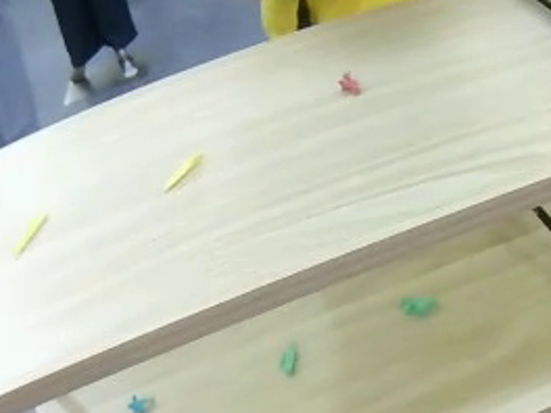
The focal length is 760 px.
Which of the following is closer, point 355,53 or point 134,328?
point 134,328

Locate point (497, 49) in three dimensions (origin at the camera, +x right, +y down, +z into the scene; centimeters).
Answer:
(11.7, -8.8, 39.4)

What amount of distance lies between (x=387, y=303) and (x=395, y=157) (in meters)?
0.199

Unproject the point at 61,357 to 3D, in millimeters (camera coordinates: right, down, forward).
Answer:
(-89, 59, 300)

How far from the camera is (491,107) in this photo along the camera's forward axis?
35.4cm

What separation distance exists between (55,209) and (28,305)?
0.065m

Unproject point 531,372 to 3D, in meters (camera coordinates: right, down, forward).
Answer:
(0.157, 0.101, 0.441)

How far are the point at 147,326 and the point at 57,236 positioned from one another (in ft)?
0.297

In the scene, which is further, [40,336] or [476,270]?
[476,270]

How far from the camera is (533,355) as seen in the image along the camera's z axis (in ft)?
1.480

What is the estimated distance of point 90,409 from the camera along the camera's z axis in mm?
510

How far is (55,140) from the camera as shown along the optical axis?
17.10 inches

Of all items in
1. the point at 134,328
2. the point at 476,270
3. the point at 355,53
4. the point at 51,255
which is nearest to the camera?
the point at 134,328

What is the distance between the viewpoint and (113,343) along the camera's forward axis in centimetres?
29.8

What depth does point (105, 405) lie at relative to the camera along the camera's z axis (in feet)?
1.675

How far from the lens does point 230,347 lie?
523 millimetres

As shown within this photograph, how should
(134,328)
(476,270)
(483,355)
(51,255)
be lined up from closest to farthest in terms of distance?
(134,328) → (51,255) → (483,355) → (476,270)

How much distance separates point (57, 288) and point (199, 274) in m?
0.070

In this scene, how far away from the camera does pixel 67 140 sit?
1.413 feet

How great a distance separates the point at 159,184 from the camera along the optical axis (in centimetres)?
37.1

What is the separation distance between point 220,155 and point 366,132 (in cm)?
7.3

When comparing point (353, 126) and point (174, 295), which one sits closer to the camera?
point (174, 295)

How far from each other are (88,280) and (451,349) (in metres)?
0.250
